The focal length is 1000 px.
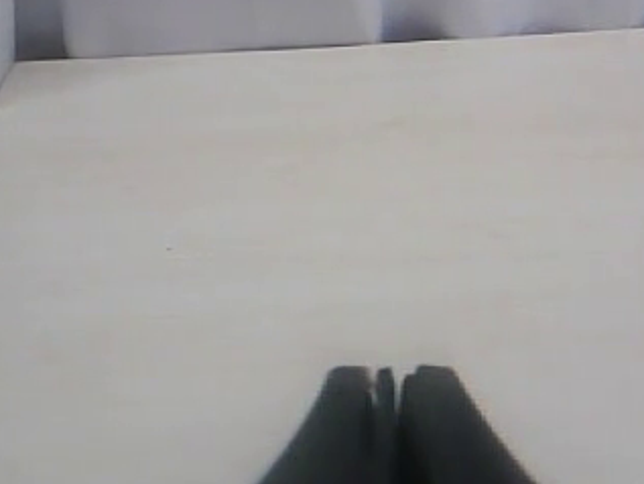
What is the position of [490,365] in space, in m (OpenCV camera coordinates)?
(0.069, 0.051, 0.408)

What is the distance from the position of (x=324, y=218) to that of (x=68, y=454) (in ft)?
0.594

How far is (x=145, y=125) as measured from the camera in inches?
24.18

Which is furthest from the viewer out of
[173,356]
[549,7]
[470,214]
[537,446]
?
[549,7]

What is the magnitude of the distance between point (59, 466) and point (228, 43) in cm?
38.5

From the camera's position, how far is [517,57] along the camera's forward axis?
2.163 ft

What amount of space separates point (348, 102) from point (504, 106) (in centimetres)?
9.7

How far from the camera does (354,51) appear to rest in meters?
0.687

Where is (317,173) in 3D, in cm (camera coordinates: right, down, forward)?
(-0.2, -3.7, 55.0)

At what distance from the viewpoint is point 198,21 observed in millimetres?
689

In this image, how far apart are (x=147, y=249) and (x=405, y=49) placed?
27.0cm

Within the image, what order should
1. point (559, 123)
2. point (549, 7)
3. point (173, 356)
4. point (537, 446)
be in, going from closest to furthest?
point (537, 446) < point (173, 356) < point (559, 123) < point (549, 7)

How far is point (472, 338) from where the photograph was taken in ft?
1.389

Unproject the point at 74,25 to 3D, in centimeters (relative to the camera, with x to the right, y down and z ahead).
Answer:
(-16.7, -14.7, 69.7)

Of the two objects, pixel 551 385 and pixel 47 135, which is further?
pixel 47 135

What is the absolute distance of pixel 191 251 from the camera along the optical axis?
49.7 centimetres

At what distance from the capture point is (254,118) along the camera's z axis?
0.612m

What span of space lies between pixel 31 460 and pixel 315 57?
0.374 meters

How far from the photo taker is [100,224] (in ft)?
1.716

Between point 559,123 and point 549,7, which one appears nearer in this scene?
point 559,123

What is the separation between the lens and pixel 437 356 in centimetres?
41.5

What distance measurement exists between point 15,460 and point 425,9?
16.72 inches
